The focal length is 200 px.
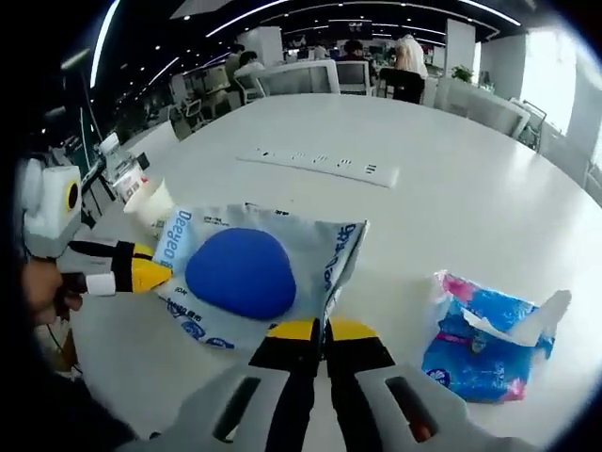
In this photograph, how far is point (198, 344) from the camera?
0.147 meters

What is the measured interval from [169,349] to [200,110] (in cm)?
513.5

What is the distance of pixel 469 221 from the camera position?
21.1 centimetres

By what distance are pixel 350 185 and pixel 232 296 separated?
0.207 meters

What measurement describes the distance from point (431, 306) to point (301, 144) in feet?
1.185

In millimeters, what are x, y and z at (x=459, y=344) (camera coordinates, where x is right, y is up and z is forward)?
(102, -82, 99)

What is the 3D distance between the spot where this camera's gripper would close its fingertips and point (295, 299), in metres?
0.041

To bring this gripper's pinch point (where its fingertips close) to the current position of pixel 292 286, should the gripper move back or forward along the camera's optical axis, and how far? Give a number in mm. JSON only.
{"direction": "forward", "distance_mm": 33}

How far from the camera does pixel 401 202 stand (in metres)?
0.244

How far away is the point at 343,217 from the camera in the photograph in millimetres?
236

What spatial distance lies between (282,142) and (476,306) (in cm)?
43.2

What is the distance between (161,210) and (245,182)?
15.1 cm

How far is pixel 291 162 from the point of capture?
1.097 ft

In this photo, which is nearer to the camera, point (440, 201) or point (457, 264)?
point (457, 264)

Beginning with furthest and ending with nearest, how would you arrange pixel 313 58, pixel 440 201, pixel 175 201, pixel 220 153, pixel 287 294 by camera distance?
pixel 313 58
pixel 220 153
pixel 175 201
pixel 440 201
pixel 287 294

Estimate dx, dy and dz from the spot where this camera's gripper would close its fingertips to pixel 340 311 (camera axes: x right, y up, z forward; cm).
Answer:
(0.9, -1.5, 3.5)

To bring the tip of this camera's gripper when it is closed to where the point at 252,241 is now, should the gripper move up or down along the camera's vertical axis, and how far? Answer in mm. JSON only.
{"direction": "up", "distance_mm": 45}

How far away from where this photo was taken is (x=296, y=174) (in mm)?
307

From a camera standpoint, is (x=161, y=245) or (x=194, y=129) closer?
(x=161, y=245)

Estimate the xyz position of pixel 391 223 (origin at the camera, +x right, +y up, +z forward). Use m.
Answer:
(0.087, 0.008, 0.223)

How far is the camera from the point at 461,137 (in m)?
0.395

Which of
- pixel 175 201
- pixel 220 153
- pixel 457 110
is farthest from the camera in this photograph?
pixel 457 110

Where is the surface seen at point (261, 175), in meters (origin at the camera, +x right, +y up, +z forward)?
(-0.094, 0.092, 0.317)

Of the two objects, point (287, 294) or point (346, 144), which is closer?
point (287, 294)

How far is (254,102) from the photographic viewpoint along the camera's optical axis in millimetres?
823

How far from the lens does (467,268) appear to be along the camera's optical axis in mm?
170
